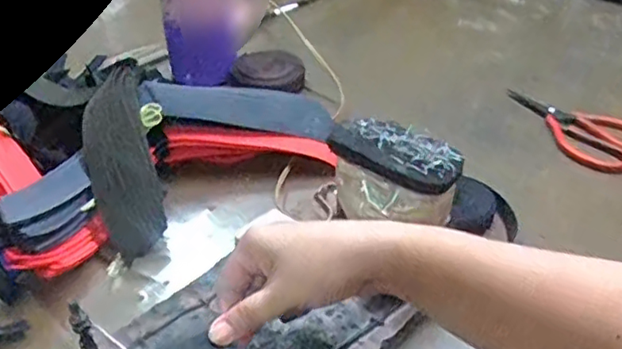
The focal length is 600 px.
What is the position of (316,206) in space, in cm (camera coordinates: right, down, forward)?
(0.5, 2.9, 53.8)

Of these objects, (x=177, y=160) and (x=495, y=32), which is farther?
(x=495, y=32)

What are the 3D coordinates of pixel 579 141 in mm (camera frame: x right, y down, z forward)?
(293, -36, 653)

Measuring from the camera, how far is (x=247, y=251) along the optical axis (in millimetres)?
368

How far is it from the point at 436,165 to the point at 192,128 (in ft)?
0.912

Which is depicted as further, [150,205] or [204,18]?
[204,18]

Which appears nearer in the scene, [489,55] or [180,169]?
[180,169]

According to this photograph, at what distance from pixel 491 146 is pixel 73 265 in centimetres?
46.9

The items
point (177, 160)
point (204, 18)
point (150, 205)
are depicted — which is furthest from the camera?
point (204, 18)

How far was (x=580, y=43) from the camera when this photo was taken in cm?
98.2

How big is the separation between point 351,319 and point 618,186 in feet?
1.178

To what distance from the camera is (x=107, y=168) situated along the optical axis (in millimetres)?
531

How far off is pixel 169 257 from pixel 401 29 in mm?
959

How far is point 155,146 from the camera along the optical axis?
1.944ft

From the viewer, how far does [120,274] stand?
50.7 centimetres

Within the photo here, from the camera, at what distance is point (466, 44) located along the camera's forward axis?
4.026ft

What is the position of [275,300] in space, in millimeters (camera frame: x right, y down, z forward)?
(-21, 75, 355)

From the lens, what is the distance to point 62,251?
1.643 feet

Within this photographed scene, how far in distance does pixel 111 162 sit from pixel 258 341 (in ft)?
0.730

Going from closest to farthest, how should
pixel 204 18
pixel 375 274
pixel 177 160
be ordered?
pixel 375 274, pixel 177 160, pixel 204 18

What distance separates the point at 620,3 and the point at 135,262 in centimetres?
84.1

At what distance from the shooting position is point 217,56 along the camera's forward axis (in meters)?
0.776

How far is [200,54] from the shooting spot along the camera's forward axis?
76.5 centimetres
